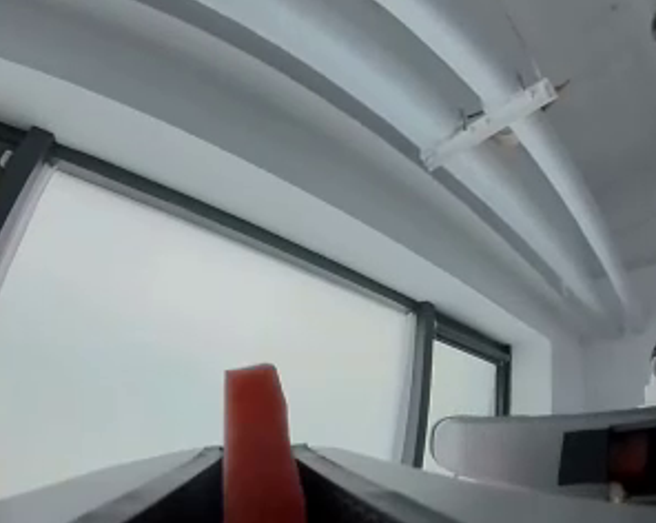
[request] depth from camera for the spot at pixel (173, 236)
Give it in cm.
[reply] The depth is 99.1 cm.
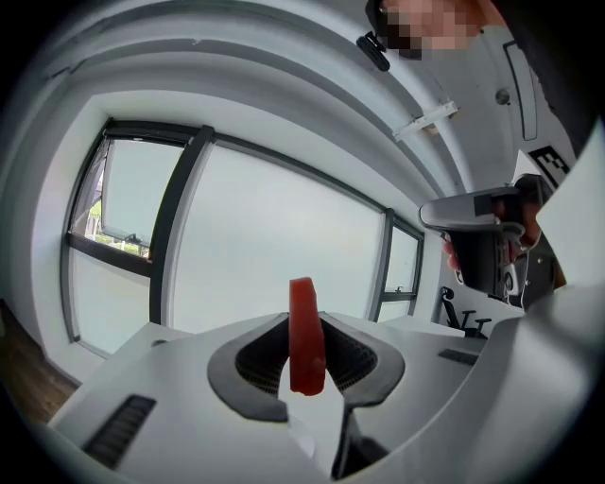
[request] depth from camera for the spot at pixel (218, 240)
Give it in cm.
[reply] The depth is 75.7 cm.
